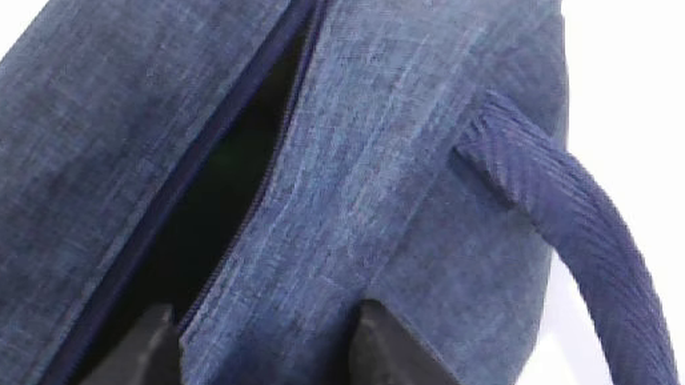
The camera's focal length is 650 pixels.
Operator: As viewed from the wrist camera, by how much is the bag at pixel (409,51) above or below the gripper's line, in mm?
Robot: Up 50 millimeters
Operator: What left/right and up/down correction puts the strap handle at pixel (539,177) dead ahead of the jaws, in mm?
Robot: Right 49 millimeters; up 31 millimeters
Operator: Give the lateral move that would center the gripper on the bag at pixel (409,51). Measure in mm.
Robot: Right 28 millimeters
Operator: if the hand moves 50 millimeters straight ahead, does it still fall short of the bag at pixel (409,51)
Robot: No
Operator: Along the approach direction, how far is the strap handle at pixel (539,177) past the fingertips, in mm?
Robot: 6 millimeters
